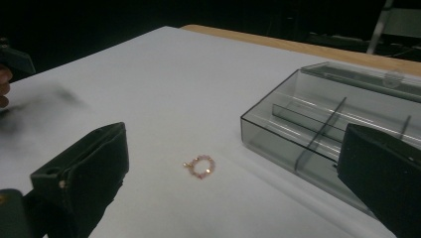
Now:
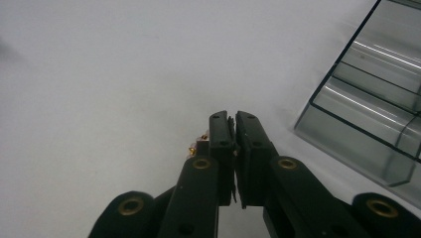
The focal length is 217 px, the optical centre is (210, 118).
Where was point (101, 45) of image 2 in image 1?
[135, 100]
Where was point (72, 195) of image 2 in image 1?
hidden
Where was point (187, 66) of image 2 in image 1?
[185, 112]
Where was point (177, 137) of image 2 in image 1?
[171, 148]
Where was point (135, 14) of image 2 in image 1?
[158, 84]
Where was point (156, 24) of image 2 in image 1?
[170, 89]
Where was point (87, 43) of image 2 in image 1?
[126, 99]
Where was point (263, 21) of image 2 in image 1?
[238, 87]
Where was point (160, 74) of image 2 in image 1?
[167, 116]
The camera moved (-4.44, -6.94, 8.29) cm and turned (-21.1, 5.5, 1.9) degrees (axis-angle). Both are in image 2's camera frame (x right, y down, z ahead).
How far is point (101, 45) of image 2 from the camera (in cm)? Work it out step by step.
Match in image 1: (135, 100)
Lens distortion: small
With the camera's turn undone = (135, 100) rotated by (21.1, -5.5, -1.9) degrees = (99, 14)
Parallax in y = 14 - 45 = -31 px
Pixels from centre = 14 - 118 = -104 px
Depth = (focal length · move down - pixels from centre · move ahead) / parallax = (217 · (-6.94) - (-104) · 8.29) / (-31) = (-1505.98 - (-862.16)) / (-31) = -643.82 / (-31) = 20.8 cm
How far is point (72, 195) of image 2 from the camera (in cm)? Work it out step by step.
Match in image 1: hidden, so can't triangulate
Depth by eye ≈ 14.3 cm
